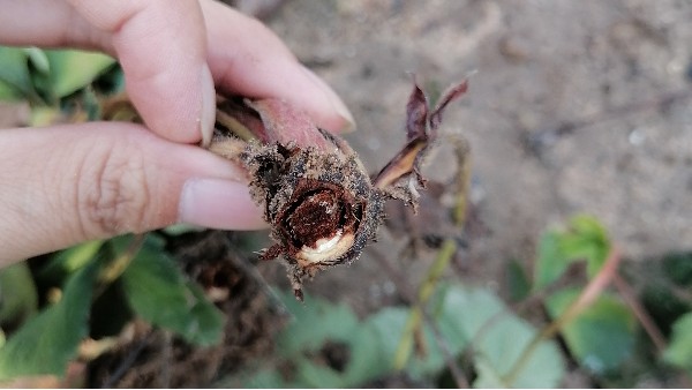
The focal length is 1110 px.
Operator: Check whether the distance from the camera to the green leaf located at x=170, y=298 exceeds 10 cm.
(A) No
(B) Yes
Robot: B
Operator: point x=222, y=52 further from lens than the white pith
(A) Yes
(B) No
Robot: A
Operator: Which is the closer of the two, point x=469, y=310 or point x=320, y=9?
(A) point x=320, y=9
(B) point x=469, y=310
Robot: B
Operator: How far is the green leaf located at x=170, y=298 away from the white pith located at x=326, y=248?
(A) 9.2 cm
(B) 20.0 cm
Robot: A
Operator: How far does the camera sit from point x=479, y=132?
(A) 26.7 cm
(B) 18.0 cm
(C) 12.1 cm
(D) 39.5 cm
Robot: D
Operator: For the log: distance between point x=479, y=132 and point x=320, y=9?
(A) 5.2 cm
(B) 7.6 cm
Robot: B
